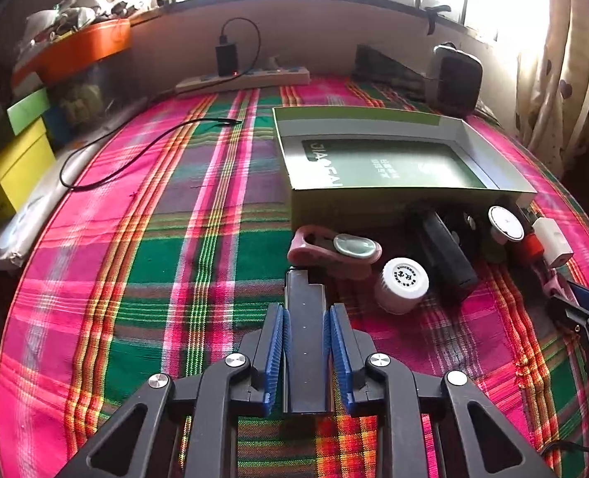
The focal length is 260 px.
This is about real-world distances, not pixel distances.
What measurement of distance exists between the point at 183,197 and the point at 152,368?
13.6cm

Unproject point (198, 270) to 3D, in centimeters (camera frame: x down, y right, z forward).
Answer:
(1.9, -5.9, 14.9)

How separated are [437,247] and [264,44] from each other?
54.5 cm

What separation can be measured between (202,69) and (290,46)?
0.657ft

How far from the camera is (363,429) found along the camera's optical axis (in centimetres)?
8.9

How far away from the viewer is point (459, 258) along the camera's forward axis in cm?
12.1

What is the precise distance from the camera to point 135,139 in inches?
11.07

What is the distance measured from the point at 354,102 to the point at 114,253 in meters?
0.376

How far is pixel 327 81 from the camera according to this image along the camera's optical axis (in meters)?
0.455

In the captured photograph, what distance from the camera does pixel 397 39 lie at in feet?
1.387

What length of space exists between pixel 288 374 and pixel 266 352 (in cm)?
2.7

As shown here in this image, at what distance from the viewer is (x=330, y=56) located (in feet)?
1.528

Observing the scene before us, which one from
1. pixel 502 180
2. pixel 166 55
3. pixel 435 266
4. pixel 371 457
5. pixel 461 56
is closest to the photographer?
pixel 371 457

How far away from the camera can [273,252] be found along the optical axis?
157 millimetres

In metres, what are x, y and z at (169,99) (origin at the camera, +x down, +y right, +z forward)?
(-0.273, -0.245, 0.403)

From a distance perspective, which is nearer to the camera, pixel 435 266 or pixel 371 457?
pixel 371 457

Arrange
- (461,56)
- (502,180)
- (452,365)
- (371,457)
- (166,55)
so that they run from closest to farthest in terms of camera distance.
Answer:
(371,457) → (452,365) → (502,180) → (461,56) → (166,55)

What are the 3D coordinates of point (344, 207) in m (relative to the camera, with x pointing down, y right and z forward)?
(-0.019, 0.030, 0.151)

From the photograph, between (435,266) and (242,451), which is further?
(435,266)

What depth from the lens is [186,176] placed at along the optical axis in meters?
0.215

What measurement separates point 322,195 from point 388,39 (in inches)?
21.91

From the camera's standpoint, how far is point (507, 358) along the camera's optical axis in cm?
10.2

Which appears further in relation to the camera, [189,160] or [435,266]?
[189,160]
